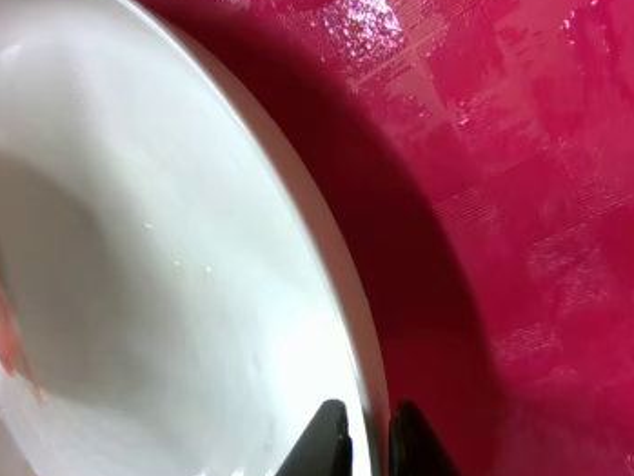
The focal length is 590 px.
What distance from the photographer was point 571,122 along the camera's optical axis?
0.084m

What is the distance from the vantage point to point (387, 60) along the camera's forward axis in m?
0.097

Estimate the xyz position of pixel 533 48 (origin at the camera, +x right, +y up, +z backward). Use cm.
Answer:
(3.2, 2.8, -8.4)

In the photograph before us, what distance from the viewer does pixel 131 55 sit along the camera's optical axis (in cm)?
12.2

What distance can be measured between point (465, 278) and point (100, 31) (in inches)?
3.55

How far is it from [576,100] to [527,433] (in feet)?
0.189

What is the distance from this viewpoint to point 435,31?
9.1 cm

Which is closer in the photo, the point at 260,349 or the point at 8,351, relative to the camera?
the point at 260,349

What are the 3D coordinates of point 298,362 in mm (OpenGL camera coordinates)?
(-3, -25, -121)

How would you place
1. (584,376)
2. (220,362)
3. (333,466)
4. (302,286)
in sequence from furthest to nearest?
(220,362) → (302,286) → (584,376) → (333,466)

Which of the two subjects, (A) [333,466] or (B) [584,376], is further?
(B) [584,376]

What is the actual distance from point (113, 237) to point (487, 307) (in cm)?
9.0

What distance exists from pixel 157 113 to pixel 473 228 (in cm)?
6.9

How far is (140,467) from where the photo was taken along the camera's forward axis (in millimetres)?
164

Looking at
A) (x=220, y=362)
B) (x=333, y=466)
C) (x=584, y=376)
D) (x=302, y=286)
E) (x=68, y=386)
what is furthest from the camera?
(x=68, y=386)

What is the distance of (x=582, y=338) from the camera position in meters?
0.092

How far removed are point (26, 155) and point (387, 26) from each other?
104mm

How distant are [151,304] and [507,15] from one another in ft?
0.332

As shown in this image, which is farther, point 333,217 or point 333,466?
point 333,217

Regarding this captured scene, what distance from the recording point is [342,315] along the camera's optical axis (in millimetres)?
97

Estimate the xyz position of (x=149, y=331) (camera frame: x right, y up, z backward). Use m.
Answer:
(-0.039, -0.022, -0.146)

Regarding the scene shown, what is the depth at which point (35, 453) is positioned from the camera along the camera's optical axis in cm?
19.2

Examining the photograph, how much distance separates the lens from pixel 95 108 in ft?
0.440
